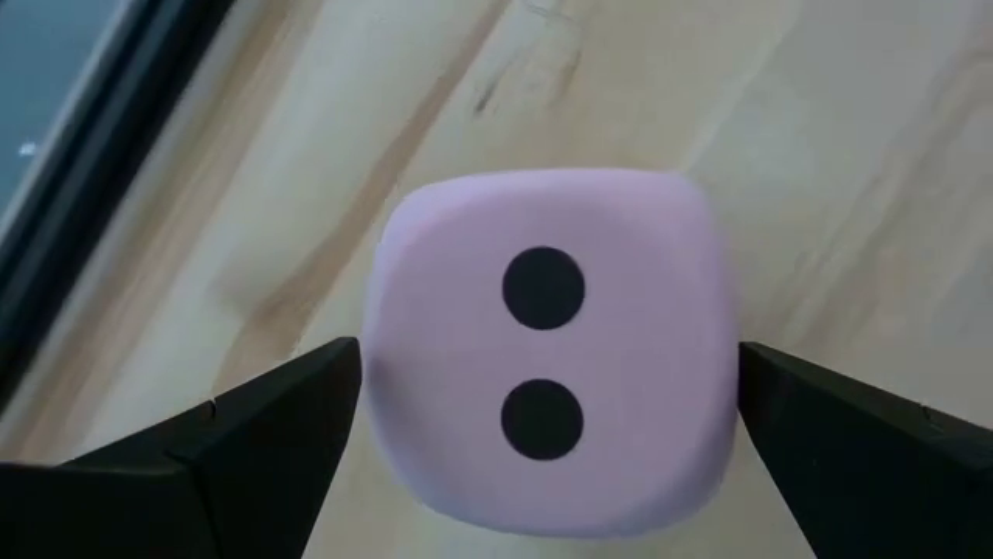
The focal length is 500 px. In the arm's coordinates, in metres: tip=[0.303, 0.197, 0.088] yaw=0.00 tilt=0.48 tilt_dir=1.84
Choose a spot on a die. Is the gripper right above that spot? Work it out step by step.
Die: pixel (546, 350)
Going straight down, the gripper lands at: (546, 371)
Offset right in the picture ≈ 0.001 m
Offset up in the picture ≈ 0.005 m
Picture right, in the arm's axes = (cos(yaw), sin(yaw)) = (cos(0.00), sin(0.00)) = (1.000, 0.000)
Picture up, in the arm's axes = (-sin(yaw), cos(yaw)) = (0.000, 1.000)
Move = offset right × picture right + offset up × picture up = 0.001 × (1.000, 0.000) + 0.005 × (0.000, 1.000) = (0.001, 0.005) m
Target = tip + move = (0.303, 0.197) + (0.001, 0.005) = (0.304, 0.202) m
Distance to move = √(0.001² + 0.005²) = 0.005 m
Lined up (within 0.02 m)? 0.005 < 0.02, so yes
